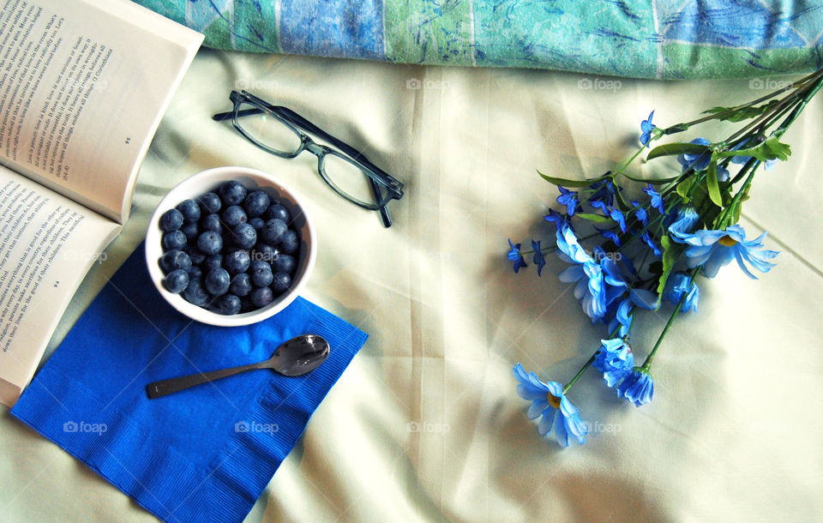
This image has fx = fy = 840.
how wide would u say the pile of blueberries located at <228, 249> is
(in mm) 96
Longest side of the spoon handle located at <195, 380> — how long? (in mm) 89
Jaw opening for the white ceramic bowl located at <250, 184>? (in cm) 12.0
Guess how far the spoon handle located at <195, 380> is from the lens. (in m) 0.605
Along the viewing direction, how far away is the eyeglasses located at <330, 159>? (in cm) 66.6
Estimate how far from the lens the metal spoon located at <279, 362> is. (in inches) 24.1
